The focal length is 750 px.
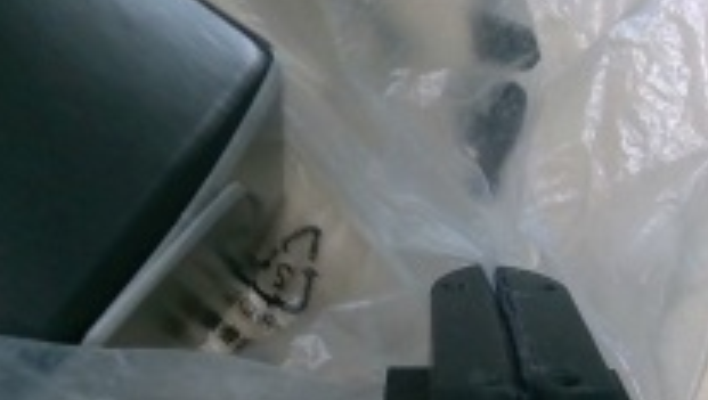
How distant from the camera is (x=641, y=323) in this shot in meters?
0.117

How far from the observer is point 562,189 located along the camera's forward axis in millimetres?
122

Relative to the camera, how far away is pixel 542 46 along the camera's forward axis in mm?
130

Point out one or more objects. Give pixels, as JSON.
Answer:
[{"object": "film", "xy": [627, 94]}]

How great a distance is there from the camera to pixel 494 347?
0.084 m

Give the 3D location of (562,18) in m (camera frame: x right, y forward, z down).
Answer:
(0.037, 0.131, -0.031)

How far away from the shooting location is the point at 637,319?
0.117m

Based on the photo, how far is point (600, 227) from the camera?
0.394 feet

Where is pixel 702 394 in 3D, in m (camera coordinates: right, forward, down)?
(0.060, 0.120, 0.034)

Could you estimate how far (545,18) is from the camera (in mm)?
131

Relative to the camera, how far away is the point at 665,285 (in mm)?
119

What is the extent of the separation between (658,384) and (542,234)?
0.031 meters
